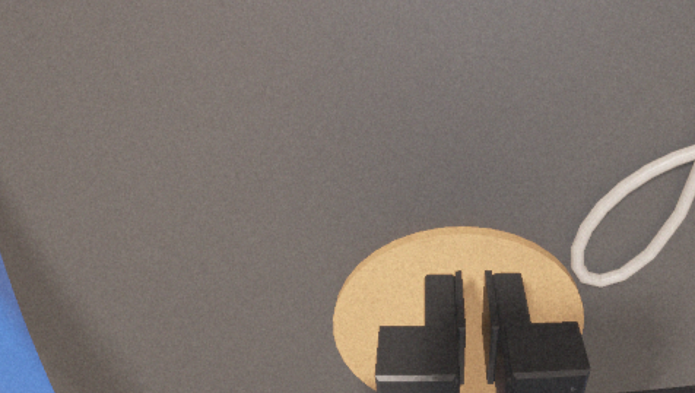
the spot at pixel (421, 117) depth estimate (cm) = 15.6
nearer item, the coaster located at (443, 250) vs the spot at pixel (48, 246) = coaster located at (443, 250)
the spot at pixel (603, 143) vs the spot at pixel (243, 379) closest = spot at pixel (603, 143)
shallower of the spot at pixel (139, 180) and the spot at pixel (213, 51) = spot at pixel (213, 51)
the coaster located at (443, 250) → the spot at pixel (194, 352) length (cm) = 11.5
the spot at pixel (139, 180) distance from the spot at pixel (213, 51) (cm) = 5.4
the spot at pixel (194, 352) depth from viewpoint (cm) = 22.3
